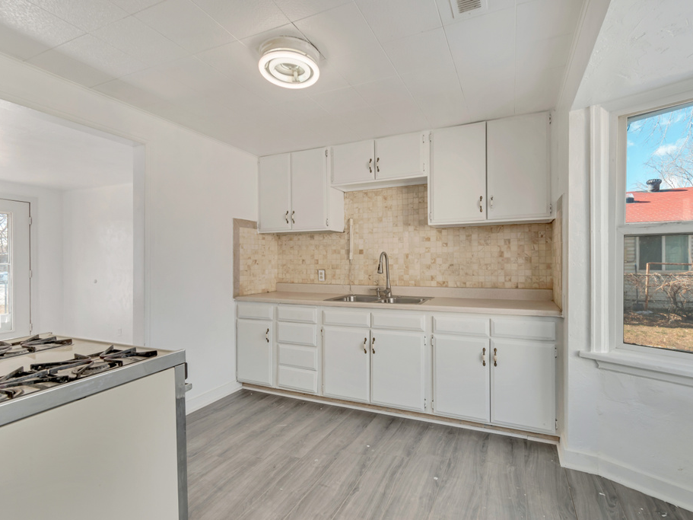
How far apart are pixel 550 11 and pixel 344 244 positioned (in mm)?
2413

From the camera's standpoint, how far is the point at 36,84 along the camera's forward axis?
1981 mm

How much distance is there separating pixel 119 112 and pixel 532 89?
8.73 ft

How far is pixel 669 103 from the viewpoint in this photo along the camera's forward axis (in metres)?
1.65

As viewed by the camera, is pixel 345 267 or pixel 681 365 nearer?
pixel 681 365

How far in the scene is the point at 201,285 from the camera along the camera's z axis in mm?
2975

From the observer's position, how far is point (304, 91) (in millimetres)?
2180

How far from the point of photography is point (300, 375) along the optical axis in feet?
9.85

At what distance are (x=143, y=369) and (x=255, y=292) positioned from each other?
8.04 feet

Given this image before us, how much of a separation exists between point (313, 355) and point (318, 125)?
1.87 m

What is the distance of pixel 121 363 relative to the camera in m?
1.12

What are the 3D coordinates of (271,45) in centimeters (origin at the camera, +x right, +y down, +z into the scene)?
(-35, -102, 167)

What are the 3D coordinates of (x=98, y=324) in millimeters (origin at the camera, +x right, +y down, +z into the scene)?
(-3434, 899, 5001)

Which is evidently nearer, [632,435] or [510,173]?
[632,435]

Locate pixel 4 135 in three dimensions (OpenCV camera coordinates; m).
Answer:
(-2.84, -1.04, 3.04)

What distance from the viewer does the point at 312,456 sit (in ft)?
7.06

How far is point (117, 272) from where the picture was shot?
4855 millimetres

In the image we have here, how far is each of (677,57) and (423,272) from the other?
82.3 inches

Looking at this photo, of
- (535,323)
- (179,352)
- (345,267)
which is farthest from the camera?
(345,267)

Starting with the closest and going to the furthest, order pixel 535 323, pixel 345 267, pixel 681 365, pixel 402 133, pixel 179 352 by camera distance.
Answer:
pixel 179 352 < pixel 681 365 < pixel 535 323 < pixel 402 133 < pixel 345 267

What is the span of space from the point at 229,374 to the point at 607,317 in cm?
296

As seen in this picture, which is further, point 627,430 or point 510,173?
point 510,173

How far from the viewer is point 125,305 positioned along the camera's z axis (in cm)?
475
